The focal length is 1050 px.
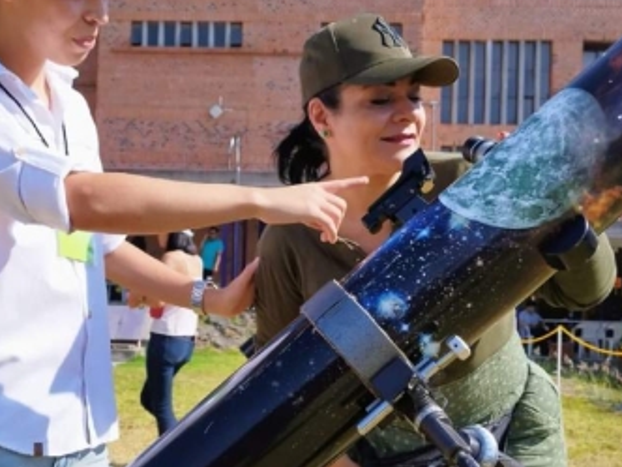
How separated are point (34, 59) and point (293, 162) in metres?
0.80

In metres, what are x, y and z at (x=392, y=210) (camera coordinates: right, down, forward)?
(0.11, -0.03, 1.49)

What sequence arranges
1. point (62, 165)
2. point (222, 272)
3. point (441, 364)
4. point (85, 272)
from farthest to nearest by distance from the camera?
point (222, 272)
point (85, 272)
point (62, 165)
point (441, 364)

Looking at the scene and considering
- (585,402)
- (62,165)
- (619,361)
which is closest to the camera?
(62,165)

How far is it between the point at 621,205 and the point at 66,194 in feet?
2.70

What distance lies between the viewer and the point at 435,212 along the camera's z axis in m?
1.33

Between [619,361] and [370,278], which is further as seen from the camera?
[619,361]

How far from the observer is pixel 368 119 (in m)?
2.27

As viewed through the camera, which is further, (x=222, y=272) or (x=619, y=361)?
(x=222, y=272)

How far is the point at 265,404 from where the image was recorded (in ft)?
4.13

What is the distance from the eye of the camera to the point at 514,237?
130 centimetres

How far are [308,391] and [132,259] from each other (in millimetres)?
1180

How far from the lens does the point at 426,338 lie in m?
1.28

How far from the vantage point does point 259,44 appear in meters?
37.2

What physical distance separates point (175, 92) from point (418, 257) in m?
36.6

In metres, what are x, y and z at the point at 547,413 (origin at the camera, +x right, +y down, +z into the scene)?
(0.51, 0.39, 2.29)

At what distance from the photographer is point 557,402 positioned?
234 centimetres

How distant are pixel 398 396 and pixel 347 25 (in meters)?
1.27

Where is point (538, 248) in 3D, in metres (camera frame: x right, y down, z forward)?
(0.28, 0.02, 1.31)

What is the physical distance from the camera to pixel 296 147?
259 centimetres

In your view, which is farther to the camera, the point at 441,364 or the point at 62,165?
the point at 62,165

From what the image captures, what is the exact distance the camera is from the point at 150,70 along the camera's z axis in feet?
122

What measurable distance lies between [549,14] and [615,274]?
1477 inches
